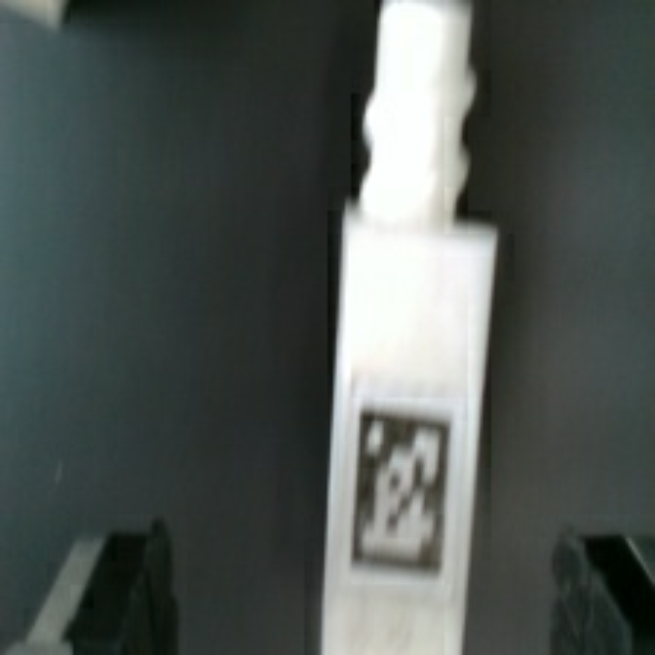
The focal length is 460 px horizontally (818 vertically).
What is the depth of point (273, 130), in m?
0.121
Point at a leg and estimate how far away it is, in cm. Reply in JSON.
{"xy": [410, 381], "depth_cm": 9.8}
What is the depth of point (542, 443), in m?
0.130
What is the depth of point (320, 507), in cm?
13.1
